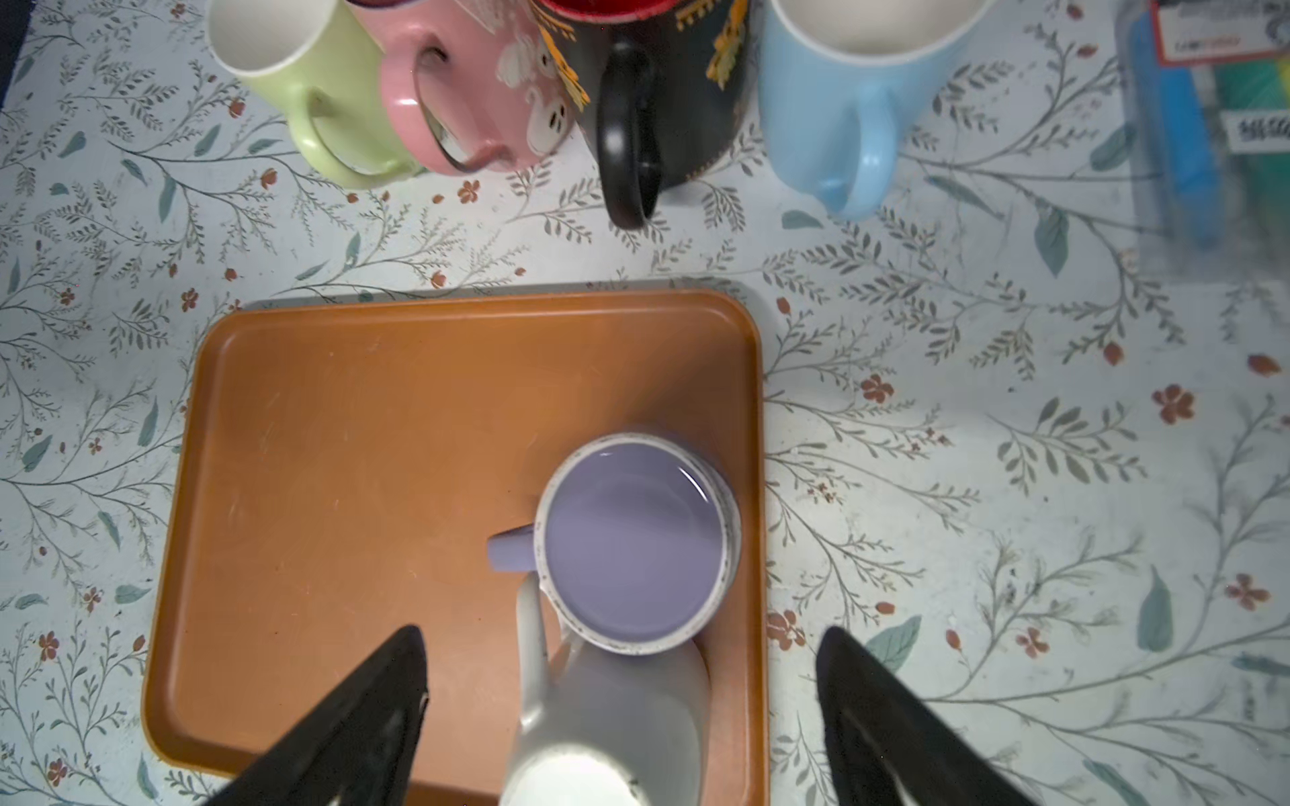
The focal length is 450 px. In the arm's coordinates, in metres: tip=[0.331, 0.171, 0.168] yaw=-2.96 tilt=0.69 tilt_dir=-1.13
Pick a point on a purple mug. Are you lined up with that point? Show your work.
Purple mug: pixel (629, 547)
Spot straight below the gripper: (657, 583)
Error right in the image ~ -0.010 m
Error up in the image ~ 0.012 m
Image right, in the arm's axes = (cos(yaw), sin(yaw)) = (cos(-2.96), sin(-2.96)) = (-0.984, -0.181)
Image up, in the arm's axes = (-sin(yaw), cos(yaw)) = (0.181, -0.984)
Move = error right * image right + error up * image up = -0.010 * (-0.984, -0.181) + 0.012 * (0.181, -0.984) = (0.012, -0.010) m
Target = tip + move = (0.331, 0.171) + (0.012, -0.010) = (0.343, 0.161) m
Distance to move = sqrt(0.012**2 + (-0.010)**2) = 0.016 m
Lined up (within 0.02 m)? 0.016 < 0.02, so yes
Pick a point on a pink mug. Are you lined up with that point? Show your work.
Pink mug: pixel (467, 62)
Spot straight below the gripper: (657, 583)
Error right in the image ~ -0.085 m
Error up in the image ~ 0.217 m
Image right, in the arm's axes = (cos(yaw), sin(yaw)) = (cos(-2.96), sin(-2.96)) = (-0.984, -0.181)
Image up, in the arm's axes = (-sin(yaw), cos(yaw)) = (0.181, -0.984)
Move = error right * image right + error up * image up = -0.085 * (-0.984, -0.181) + 0.217 * (0.181, -0.984) = (0.123, -0.198) m
Target = tip + move = (0.331, 0.171) + (0.123, -0.198) = (0.454, -0.027) m
Distance to move = sqrt(0.123**2 + (-0.198)**2) = 0.233 m
Lined up (within 0.02 m)? 0.233 >= 0.02, so no
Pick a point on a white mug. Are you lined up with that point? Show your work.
White mug: pixel (611, 737)
Spot straight below the gripper: (657, 583)
Error right in the image ~ -0.015 m
Error up in the image ~ -0.043 m
Image right, in the arm's axes = (cos(yaw), sin(yaw)) = (cos(-2.96), sin(-2.96)) = (-0.984, -0.181)
Image up, in the arm's axes = (-sin(yaw), cos(yaw)) = (0.181, -0.984)
Move = error right * image right + error up * image up = -0.015 * (-0.984, -0.181) + (-0.043) * (0.181, -0.984) = (0.007, 0.045) m
Target = tip + move = (0.331, 0.171) + (0.007, 0.045) = (0.338, 0.216) m
Distance to move = sqrt(0.007**2 + 0.045**2) = 0.046 m
Lined up (within 0.02 m)? 0.046 >= 0.02, so no
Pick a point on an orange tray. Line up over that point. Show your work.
Orange tray: pixel (383, 426)
Spot straight below the gripper: (657, 583)
Error right in the image ~ -0.185 m
Error up in the image ~ 0.068 m
Image right, in the arm's axes = (cos(yaw), sin(yaw)) = (cos(-2.96), sin(-2.96)) = (-0.984, -0.181)
Image up, in the arm's axes = (-sin(yaw), cos(yaw)) = (0.181, -0.984)
Move = error right * image right + error up * image up = -0.185 * (-0.984, -0.181) + 0.068 * (0.181, -0.984) = (0.194, -0.033) m
Target = tip + move = (0.331, 0.171) + (0.194, -0.033) = (0.525, 0.138) m
Distance to move = sqrt(0.194**2 + (-0.033)**2) = 0.197 m
Lined up already (within 0.02 m)? 0.197 >= 0.02, so no
